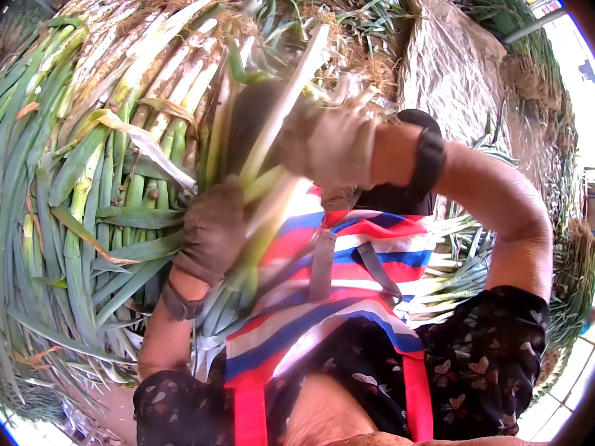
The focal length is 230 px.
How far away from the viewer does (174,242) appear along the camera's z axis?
0.937 feet

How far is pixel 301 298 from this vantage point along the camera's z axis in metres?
0.32

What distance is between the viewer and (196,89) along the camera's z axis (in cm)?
32.1

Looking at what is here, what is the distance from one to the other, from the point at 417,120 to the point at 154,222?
1.556ft

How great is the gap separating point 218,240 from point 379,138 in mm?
206

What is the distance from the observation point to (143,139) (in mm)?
257

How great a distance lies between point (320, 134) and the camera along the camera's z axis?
0.655 ft

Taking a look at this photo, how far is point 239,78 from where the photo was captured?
1.168ft

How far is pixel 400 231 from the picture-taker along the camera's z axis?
0.36 metres

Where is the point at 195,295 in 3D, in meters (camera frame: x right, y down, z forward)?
(-0.120, 0.086, 0.241)

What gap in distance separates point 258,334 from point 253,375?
6.5 cm

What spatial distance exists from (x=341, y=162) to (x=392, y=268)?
0.24 metres

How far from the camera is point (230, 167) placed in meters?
0.40

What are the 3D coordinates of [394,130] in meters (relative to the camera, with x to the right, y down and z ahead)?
(0.092, -0.085, 0.187)

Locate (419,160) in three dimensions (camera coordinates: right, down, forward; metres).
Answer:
(0.113, -0.056, 0.184)

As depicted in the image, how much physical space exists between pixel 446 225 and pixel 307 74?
907 mm

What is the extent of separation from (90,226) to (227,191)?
21.8 cm

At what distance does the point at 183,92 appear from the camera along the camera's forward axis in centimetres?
30.5
